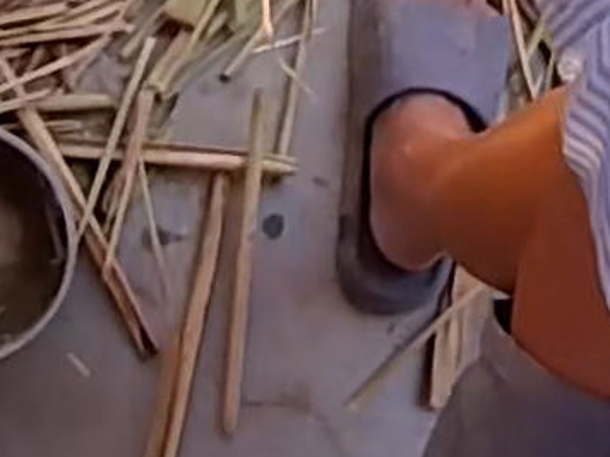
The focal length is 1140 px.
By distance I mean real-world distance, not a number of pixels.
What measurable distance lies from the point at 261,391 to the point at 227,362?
1.47 inches

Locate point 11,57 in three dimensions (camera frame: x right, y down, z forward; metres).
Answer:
(-0.208, -0.121, 0.795)

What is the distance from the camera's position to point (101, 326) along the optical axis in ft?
2.695

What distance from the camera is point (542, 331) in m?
0.477

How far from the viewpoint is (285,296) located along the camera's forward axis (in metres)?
0.854

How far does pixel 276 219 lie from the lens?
2.802ft

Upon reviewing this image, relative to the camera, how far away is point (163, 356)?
82.2 centimetres

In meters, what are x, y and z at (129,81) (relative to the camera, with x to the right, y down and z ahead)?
(-0.128, -0.106, 0.821)

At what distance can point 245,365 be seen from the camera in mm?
845

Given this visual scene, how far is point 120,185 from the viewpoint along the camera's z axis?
802 millimetres

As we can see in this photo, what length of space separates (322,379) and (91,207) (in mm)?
219

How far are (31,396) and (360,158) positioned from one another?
11.75 inches

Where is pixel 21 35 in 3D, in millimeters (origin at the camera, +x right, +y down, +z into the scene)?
(-198, -135, 786)

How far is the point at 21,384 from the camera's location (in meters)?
0.821

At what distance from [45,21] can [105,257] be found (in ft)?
0.561

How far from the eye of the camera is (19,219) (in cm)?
80.0
